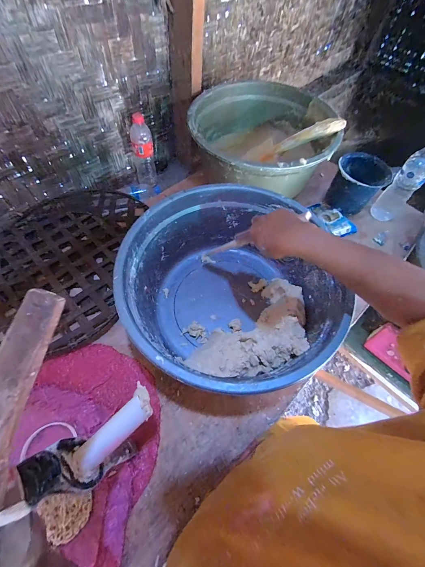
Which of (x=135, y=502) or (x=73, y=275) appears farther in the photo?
(x=73, y=275)

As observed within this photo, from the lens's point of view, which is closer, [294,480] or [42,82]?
[294,480]

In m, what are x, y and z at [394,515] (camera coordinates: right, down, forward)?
(0.145, 0.184, 0.197)

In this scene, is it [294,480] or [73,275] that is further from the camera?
[73,275]

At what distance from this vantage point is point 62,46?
55.6 cm

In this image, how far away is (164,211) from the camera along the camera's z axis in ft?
1.697

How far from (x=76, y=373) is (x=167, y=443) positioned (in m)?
0.232

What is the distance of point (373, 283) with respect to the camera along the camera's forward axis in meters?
0.337

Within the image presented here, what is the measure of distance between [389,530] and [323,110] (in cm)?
93.9

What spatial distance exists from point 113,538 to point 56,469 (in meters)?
0.283

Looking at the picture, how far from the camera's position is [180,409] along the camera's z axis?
0.489 m

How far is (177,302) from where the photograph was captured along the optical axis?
0.599 m

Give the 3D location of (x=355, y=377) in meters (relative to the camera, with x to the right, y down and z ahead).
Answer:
(0.828, 0.546, 1.439)

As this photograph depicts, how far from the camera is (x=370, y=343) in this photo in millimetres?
842

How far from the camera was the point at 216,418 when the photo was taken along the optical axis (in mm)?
484

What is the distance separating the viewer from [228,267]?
25.78 inches

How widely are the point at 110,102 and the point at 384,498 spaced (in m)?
0.957

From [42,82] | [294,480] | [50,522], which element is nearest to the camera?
[294,480]

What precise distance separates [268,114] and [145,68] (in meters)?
0.418

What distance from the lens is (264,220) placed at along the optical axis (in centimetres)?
40.2

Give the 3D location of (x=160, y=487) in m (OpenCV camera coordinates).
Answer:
(-0.089, 0.349, 0.425)

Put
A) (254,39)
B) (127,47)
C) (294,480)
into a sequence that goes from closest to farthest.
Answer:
(294,480) < (127,47) < (254,39)

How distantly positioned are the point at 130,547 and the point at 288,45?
1600 mm
